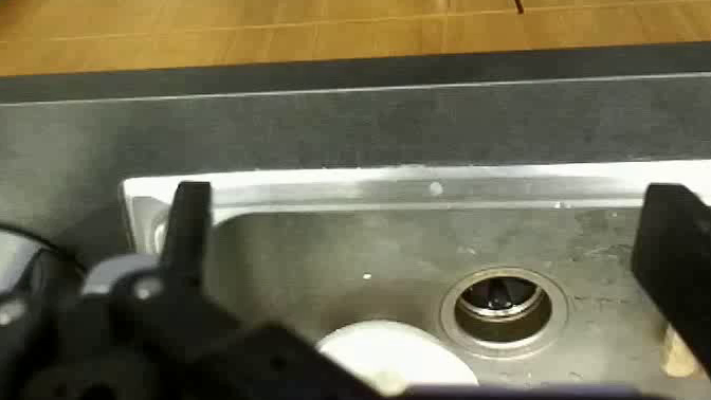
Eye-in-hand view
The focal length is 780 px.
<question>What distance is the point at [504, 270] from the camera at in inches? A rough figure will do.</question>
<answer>28in</answer>
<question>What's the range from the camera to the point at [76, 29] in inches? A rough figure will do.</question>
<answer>25in</answer>
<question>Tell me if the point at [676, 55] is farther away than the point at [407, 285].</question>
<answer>no</answer>
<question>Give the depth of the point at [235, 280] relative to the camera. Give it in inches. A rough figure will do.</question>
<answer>25in</answer>
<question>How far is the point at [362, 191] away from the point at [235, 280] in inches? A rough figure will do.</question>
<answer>8in</answer>
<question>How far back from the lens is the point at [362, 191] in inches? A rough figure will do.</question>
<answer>20in</answer>
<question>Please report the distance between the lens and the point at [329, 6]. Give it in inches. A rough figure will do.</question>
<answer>25in</answer>
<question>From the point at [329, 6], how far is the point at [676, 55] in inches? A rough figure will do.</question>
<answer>11in</answer>
